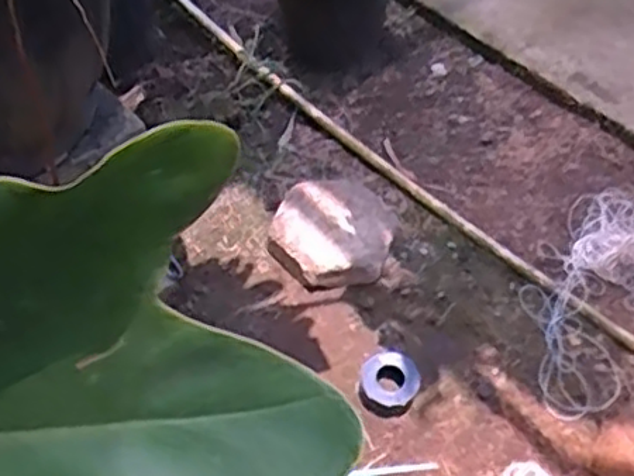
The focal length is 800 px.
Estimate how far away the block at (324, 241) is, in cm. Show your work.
Endpoints: (267, 235), (394, 235)
Physical span ≈ 21.8 cm
Span in the image = 394 - 267 = 127 px
Distance from the camera = focal length · physical span / span in the image = 800 · 21.8 / 127 = 137.3 cm
